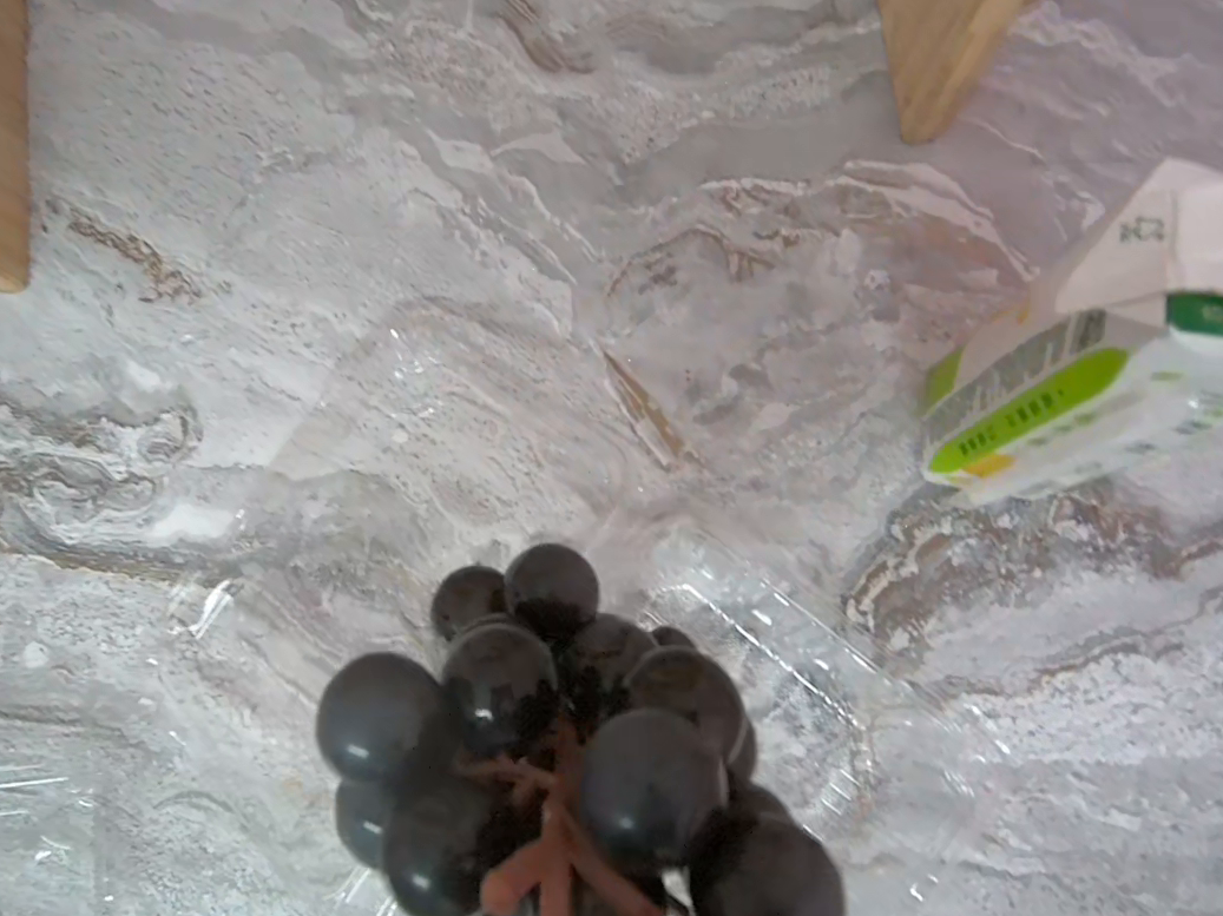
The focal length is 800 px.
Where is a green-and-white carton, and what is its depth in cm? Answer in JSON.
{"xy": [1218, 308], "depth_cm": 15.8}
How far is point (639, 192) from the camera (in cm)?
32.4
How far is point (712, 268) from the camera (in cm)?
31.7
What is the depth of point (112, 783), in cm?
31.5
